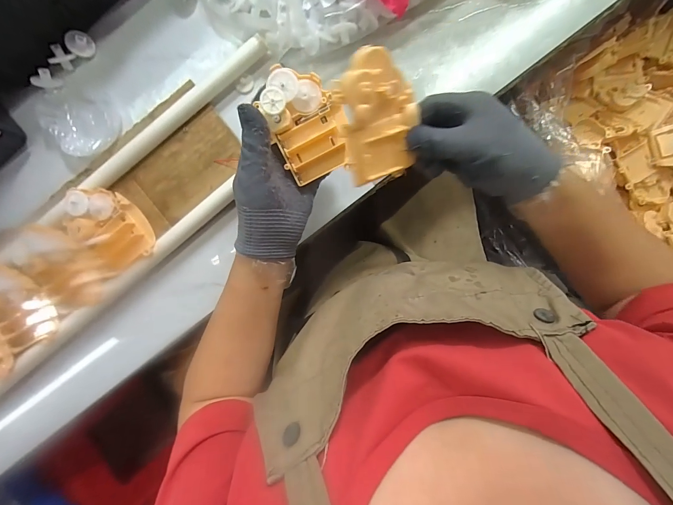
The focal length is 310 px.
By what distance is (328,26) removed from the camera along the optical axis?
13.81 inches

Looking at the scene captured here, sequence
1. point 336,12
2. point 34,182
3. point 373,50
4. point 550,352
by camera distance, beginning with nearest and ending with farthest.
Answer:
1. point 550,352
2. point 373,50
3. point 336,12
4. point 34,182

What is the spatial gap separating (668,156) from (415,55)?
44.3 cm

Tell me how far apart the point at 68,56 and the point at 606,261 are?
2.030 ft

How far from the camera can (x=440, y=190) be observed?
47.6 centimetres

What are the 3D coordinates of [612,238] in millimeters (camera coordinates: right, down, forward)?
(243, -12, 278)

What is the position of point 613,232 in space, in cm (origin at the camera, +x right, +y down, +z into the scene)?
(24.1, -1.8, 27.4)

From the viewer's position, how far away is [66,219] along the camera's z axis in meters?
0.34

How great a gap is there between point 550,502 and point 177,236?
375mm

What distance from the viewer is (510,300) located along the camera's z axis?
0.23 m

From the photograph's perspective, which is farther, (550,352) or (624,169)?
(624,169)

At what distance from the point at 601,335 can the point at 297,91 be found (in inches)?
11.24

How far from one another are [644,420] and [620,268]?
0.20 m

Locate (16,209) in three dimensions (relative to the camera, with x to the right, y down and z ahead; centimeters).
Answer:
(-41.0, -5.4, 40.3)

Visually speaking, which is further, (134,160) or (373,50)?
(134,160)

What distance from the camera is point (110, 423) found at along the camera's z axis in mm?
726

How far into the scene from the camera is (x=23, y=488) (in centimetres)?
63.2

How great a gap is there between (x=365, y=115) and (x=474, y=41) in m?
0.24

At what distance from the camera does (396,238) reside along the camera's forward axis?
0.50m

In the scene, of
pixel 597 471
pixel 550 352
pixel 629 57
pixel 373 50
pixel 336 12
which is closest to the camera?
pixel 597 471

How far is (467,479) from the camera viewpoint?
0.551 ft

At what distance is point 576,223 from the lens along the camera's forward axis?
0.28 m

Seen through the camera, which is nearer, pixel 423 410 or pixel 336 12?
pixel 423 410
